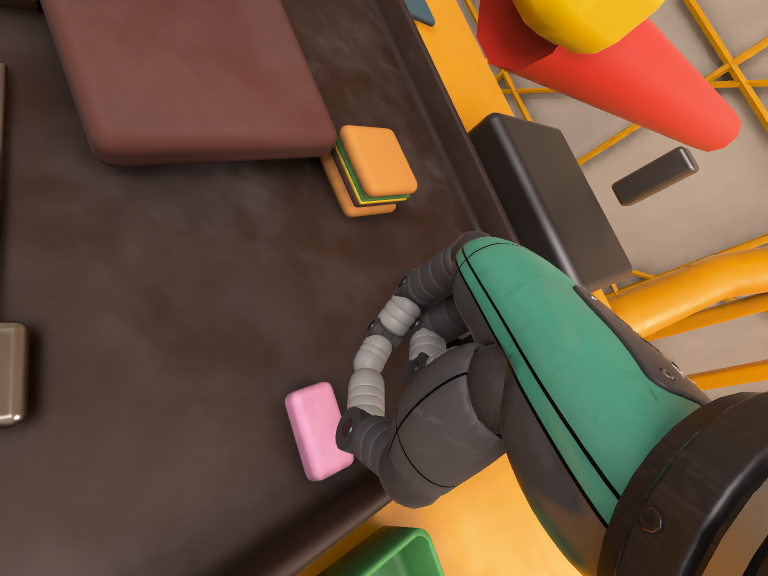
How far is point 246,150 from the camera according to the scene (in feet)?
0.656

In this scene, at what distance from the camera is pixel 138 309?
164mm

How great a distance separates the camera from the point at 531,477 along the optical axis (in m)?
0.078

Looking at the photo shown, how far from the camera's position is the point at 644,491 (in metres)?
0.061

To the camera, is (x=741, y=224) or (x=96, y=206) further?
(x=741, y=224)

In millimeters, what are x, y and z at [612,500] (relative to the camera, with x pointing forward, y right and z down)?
(65, 37, 34)

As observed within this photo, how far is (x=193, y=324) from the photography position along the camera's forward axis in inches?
6.87

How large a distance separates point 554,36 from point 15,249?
0.633 ft

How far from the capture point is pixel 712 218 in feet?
3.336

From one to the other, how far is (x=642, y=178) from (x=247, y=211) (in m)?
0.426

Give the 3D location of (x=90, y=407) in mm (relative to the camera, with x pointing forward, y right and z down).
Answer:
(143, -105, 43)

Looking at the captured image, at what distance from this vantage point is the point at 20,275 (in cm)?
14.5

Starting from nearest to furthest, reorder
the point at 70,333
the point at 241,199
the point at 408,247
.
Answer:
the point at 70,333 < the point at 241,199 < the point at 408,247

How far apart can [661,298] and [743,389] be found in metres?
0.792

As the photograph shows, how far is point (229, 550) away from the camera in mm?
152

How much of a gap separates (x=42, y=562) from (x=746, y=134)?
134.6cm

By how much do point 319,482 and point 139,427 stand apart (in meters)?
0.079

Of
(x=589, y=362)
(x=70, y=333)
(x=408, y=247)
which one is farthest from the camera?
(x=408, y=247)

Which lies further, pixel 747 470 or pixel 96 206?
pixel 96 206

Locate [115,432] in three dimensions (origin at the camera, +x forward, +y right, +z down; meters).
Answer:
(0.145, -0.097, 0.052)

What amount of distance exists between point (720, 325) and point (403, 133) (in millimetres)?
1135

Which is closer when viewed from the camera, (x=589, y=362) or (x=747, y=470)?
(x=747, y=470)

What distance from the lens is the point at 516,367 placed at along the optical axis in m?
0.089
